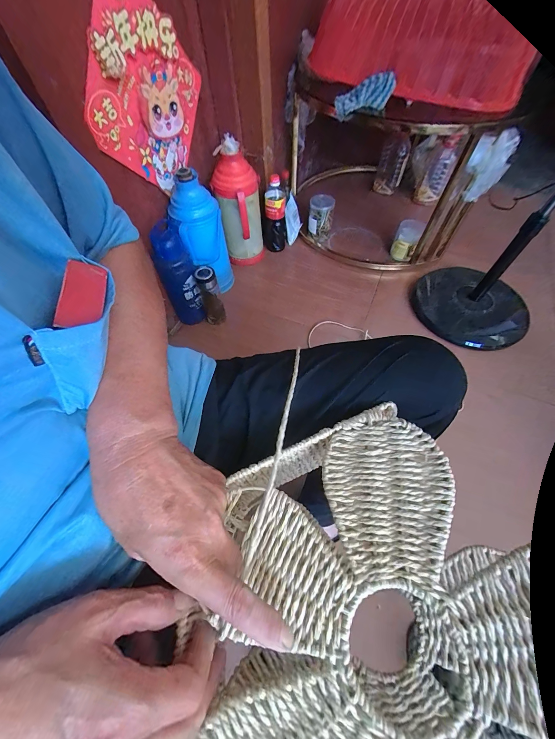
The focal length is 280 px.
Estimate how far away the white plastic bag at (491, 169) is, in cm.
85.1
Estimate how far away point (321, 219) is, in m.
1.096
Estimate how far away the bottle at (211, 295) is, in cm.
89.4
